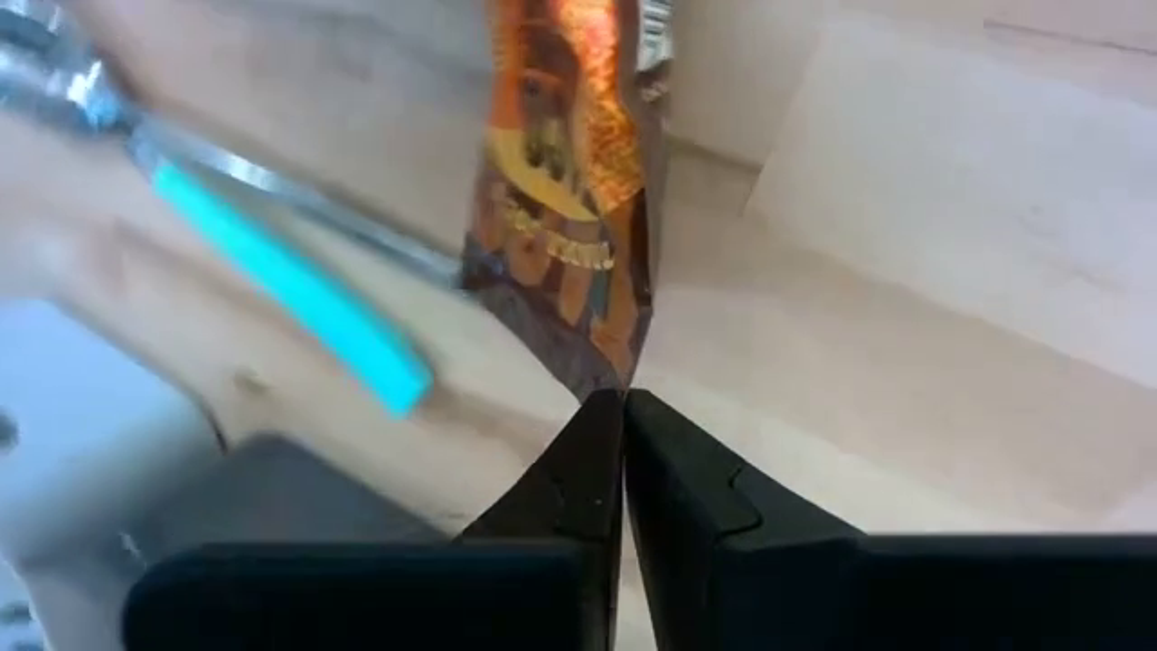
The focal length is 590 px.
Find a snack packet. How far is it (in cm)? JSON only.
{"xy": [564, 225], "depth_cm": 11.7}
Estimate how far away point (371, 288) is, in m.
0.186
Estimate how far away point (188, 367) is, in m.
0.254
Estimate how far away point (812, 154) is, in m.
0.118
